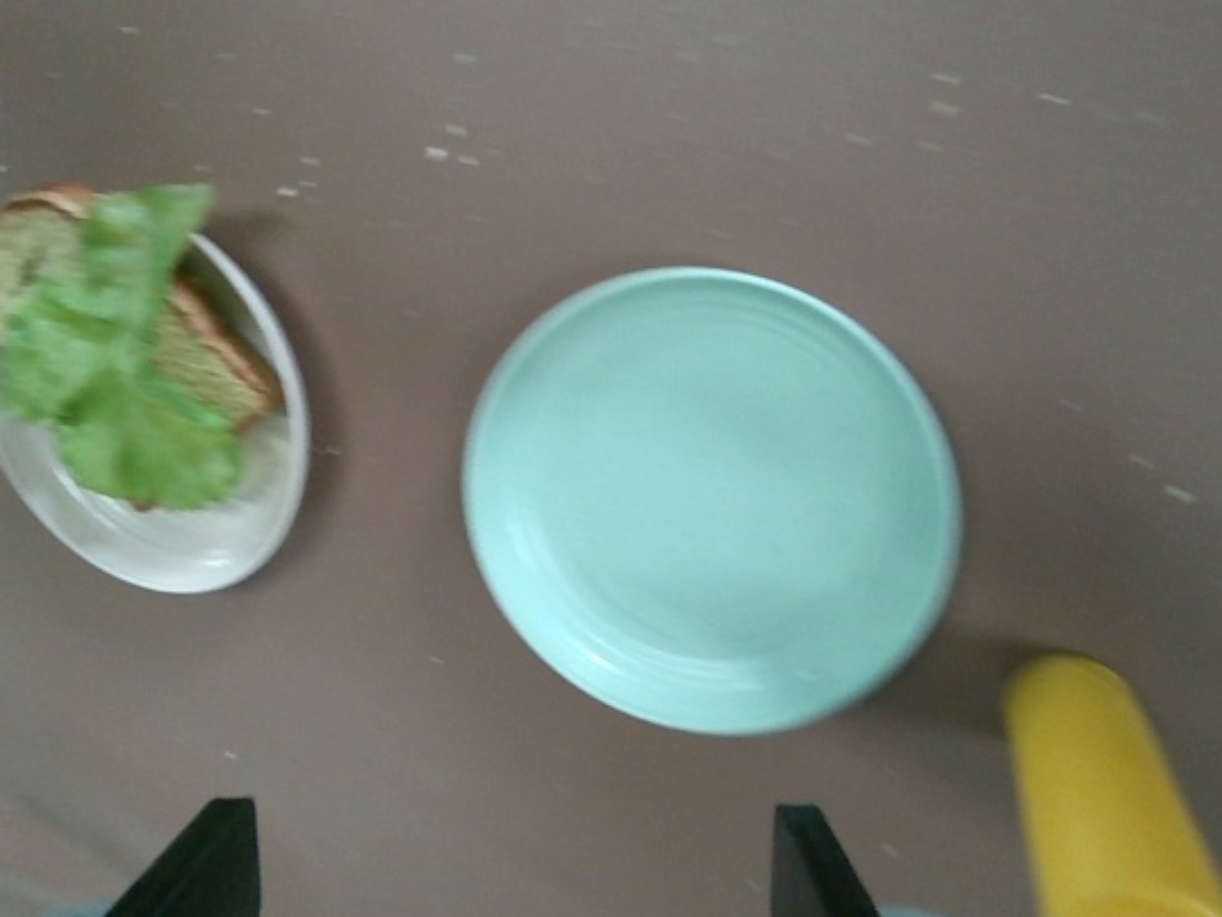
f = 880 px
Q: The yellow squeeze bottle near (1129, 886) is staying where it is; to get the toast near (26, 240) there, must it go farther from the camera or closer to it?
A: closer
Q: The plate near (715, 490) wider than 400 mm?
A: No
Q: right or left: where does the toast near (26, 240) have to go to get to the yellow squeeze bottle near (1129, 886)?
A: right
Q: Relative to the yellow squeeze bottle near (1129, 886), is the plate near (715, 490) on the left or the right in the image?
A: left
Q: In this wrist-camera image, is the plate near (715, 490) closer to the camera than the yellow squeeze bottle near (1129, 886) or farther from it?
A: farther
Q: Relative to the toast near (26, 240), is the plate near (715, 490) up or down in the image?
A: down
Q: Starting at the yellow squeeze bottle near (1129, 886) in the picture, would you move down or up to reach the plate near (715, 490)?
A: up
